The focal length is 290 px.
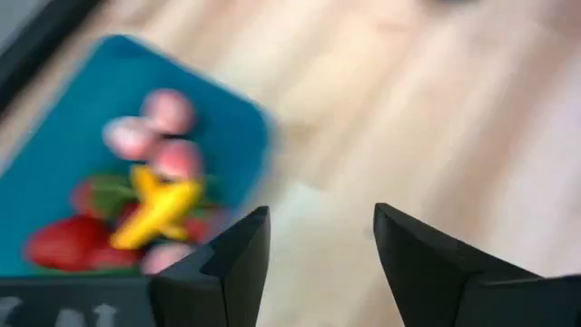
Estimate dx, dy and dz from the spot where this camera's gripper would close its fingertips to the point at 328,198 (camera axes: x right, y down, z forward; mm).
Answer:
(16, 5, 109)

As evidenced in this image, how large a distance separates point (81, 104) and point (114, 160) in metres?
0.046

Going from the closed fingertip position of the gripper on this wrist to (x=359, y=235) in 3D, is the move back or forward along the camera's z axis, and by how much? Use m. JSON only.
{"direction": "forward", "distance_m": 0.104}

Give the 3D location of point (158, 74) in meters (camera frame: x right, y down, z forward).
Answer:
(-0.090, -0.061, 0.194)

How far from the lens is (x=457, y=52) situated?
23.5 centimetres

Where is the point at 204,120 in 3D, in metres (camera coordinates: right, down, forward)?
(-0.068, -0.036, 0.227)

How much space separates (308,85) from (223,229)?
0.418 ft

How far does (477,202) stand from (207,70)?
0.232 metres

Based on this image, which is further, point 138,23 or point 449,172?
point 138,23

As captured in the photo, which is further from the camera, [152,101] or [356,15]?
[356,15]

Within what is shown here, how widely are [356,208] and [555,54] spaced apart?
0.665 ft

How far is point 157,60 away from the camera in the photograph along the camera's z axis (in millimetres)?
181

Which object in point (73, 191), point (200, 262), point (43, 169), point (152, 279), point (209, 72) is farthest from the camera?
point (209, 72)

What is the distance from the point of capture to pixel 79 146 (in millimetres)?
196

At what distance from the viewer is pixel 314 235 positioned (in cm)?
21.4

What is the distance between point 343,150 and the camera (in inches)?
8.84

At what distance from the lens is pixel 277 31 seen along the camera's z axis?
0.243m

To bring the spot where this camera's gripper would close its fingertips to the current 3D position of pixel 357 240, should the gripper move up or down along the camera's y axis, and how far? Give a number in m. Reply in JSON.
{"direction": "down", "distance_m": 0.034}

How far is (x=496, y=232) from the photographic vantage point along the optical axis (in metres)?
0.210

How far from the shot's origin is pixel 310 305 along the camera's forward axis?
0.676 feet

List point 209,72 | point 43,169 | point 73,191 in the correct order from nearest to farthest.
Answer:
point 43,169 < point 73,191 < point 209,72

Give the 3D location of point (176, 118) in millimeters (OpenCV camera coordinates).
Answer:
(-83, -34, 208)

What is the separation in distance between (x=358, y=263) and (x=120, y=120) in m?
0.196

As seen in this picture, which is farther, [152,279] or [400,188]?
[400,188]

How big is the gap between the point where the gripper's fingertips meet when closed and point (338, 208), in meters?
0.111

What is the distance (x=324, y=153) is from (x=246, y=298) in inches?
6.30

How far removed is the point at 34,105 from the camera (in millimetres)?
237
